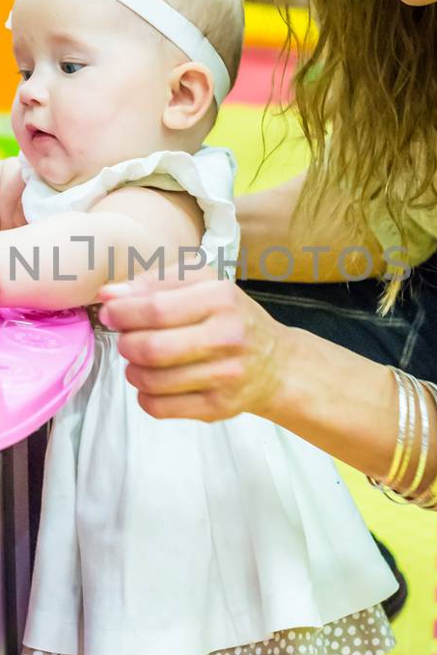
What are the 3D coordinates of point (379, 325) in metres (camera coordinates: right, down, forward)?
(0.14, 0.00, 1.41)

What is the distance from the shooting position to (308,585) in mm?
1055

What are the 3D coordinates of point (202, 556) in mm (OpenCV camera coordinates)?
(-11, 147, 1046)

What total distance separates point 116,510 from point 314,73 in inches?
16.1

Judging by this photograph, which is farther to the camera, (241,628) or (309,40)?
(309,40)

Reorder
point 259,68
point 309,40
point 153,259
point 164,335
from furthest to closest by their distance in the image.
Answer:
1. point 259,68
2. point 309,40
3. point 153,259
4. point 164,335

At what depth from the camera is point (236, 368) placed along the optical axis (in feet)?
2.88

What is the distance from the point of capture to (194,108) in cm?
111

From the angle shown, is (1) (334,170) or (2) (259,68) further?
(2) (259,68)

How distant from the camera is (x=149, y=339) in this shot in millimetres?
847

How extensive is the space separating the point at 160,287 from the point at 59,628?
276 millimetres

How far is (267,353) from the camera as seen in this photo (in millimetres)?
900

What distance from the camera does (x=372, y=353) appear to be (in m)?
1.41

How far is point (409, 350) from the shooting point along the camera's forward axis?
1404 mm

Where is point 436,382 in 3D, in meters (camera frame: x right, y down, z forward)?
(0.19, 0.05, 1.40)

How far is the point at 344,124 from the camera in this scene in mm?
1220

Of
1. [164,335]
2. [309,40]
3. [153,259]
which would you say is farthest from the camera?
[309,40]

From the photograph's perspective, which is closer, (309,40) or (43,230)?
(43,230)

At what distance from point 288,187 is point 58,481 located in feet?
1.47

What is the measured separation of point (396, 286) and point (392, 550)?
406 millimetres

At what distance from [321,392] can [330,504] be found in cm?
21

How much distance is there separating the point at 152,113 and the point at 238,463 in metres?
0.24

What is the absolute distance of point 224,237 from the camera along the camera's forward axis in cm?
110
